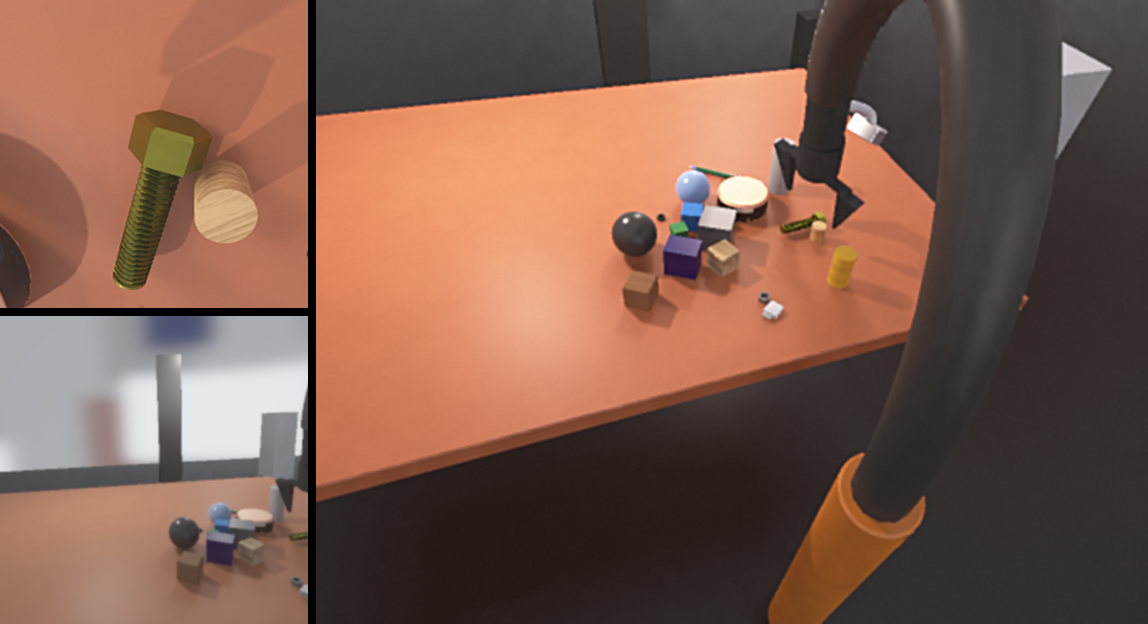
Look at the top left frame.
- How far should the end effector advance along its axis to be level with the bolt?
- approximately 28 mm
